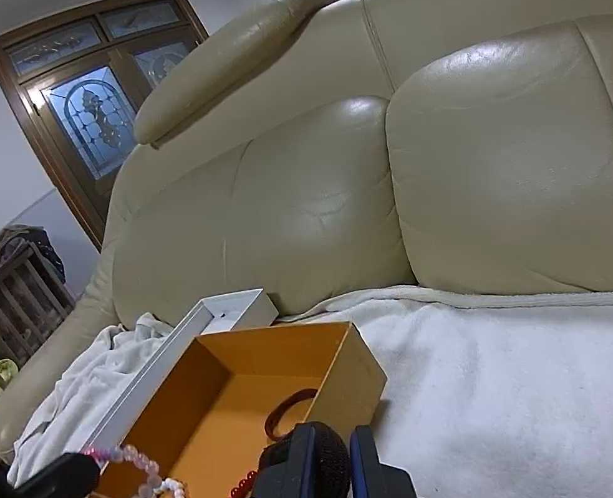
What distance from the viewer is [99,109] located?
281.9cm

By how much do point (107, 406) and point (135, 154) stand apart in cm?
69.3

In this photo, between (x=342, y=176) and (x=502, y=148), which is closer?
(x=502, y=148)

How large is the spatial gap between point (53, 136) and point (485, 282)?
3.183 m

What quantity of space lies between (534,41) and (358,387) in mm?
365

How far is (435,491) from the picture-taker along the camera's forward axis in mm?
178

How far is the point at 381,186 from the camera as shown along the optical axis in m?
0.428

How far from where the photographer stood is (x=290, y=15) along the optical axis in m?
0.548

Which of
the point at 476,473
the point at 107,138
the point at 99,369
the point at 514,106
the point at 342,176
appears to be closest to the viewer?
the point at 476,473

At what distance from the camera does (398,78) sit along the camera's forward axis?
486 mm

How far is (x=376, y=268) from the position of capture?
0.429 meters

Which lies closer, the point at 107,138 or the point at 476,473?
the point at 476,473

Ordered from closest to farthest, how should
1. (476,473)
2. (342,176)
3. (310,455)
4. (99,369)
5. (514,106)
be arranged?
(310,455) < (476,473) < (514,106) < (342,176) < (99,369)

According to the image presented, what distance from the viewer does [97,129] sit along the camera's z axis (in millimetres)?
2799

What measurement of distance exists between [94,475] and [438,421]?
211 millimetres

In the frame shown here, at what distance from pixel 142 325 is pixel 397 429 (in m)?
0.529

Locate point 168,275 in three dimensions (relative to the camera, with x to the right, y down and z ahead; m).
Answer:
(-0.240, 0.038, 0.640)

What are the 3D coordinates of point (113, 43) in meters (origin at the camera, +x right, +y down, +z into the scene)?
(-1.784, -2.040, 2.924)

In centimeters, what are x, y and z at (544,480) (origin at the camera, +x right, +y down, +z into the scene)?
(12.9, 11.7, 14.8)

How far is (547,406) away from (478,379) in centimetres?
5.9

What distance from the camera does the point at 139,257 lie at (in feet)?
2.424

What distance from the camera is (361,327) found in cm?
37.6

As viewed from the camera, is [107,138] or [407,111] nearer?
[407,111]
